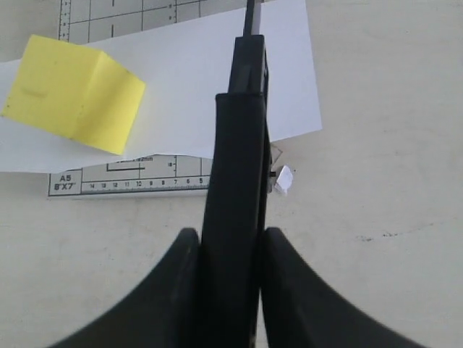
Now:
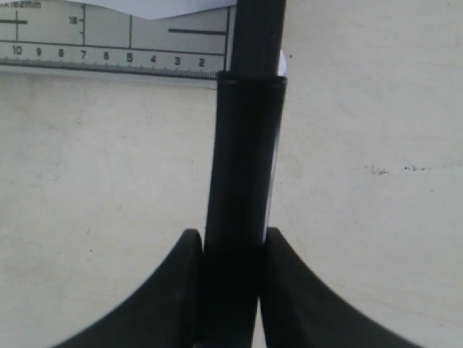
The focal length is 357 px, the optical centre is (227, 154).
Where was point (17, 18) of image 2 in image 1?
[139, 166]
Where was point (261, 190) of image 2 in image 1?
moved
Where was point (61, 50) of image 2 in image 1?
[163, 181]
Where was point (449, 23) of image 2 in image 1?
[388, 142]
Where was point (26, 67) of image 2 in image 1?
[143, 192]
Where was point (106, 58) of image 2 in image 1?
[188, 182]
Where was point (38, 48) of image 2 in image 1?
[151, 181]
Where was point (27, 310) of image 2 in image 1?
out of view
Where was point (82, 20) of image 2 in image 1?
[175, 164]
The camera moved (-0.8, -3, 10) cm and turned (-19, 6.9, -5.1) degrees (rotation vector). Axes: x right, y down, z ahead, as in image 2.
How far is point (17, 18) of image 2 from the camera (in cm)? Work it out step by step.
Same point in image 1: (139, 166)
Lens distortion: small
With the camera's turn undone = (139, 166) rotated by (19, -6.9, 5.1) degrees = (90, 31)
Shift in x = 90 - 17 = 73 px
Pixels from centre = 90 - 227 = -137 px
Depth = (focal length * move right - pixels from centre * move ahead) / shift = (357 * (-0.8) - (-137) * 10) / 73 = (-285.6 - (-1370)) / 73 = 1084.4 / 73 = 14.9 cm
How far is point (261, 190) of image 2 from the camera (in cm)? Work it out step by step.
Same point in image 1: it moved, so can't triangulate
Depth by eye ≈ 9.9 cm
